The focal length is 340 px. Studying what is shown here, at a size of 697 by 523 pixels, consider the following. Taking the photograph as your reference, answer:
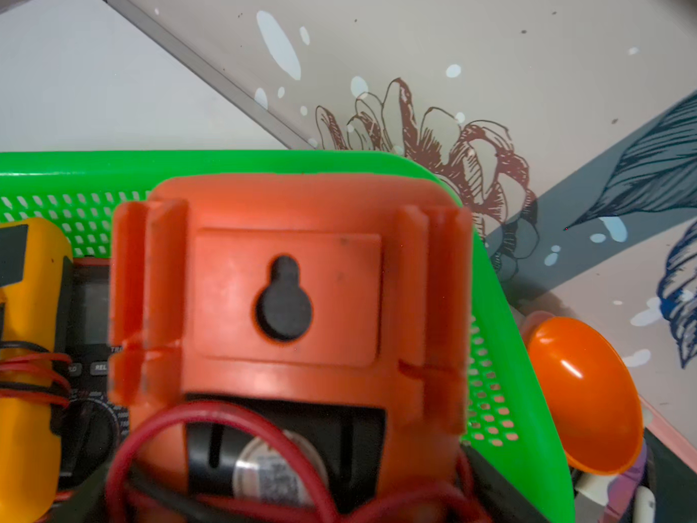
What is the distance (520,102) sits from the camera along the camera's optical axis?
29.8 cm

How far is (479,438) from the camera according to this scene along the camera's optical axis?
0.244 m

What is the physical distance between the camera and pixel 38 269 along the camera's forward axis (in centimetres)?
14.8

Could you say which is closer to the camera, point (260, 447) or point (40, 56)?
point (260, 447)

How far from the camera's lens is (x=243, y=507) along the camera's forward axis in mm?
58

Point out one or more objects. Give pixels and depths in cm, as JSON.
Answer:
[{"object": "basket", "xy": [26, 165], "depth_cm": 15.5}, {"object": "orange multimeter", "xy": [235, 267], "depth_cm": 6.0}]

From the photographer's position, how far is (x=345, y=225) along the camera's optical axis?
0.062 metres

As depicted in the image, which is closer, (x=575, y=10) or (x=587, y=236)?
(x=575, y=10)

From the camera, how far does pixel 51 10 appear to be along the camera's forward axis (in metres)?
0.298

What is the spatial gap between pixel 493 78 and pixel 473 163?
7.2cm

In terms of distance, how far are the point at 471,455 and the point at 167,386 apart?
0.063 m

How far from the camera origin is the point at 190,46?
37.4 cm

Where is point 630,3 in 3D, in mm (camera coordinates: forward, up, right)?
(240, 146, 167)

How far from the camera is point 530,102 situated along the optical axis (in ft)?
0.968

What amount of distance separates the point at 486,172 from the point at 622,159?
93 mm

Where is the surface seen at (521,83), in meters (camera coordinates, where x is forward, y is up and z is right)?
(0.288, 0.128, 0.129)

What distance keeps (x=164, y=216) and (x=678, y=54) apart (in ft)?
1.056

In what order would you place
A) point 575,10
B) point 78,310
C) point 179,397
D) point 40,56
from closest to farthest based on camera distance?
point 179,397 < point 78,310 < point 575,10 < point 40,56
